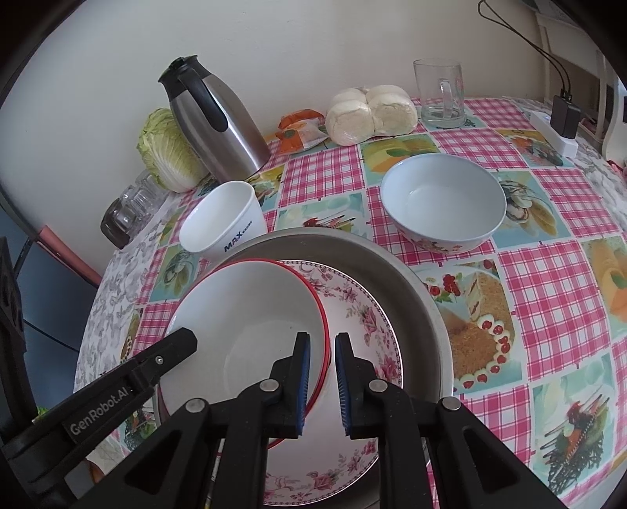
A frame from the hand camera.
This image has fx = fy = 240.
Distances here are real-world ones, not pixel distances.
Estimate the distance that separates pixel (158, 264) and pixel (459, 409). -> about 47.9 cm
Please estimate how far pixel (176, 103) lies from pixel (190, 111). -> about 3.6 cm
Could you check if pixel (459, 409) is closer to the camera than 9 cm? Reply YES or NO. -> YES
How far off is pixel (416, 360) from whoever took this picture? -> about 12.4 cm
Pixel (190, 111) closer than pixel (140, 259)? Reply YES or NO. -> YES
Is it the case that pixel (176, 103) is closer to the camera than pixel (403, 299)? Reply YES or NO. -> NO
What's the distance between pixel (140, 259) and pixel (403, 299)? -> about 54.5 cm
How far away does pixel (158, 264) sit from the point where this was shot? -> about 38.3 cm
